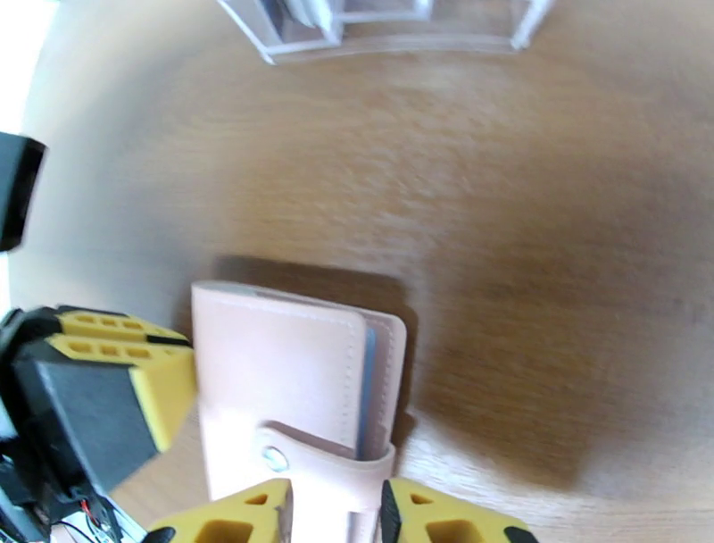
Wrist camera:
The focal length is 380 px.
camera to point x=461, y=108 distance pls
Its depth is about 9.6 cm.
How far is point x=218, y=207 from me, looking through this camera?
The camera is 14.0 cm from point x=218, y=207.
what depth is point x=556, y=160 at
Around 8.6 cm.
How far does the camera sit from point x=438, y=511?
About 7.0 cm.
Where along the depth axis is point x=197, y=522, counting from the camera?
Its depth is about 6.2 cm.
Say the depth of point x=552, y=468.
It's 9.7 cm away.
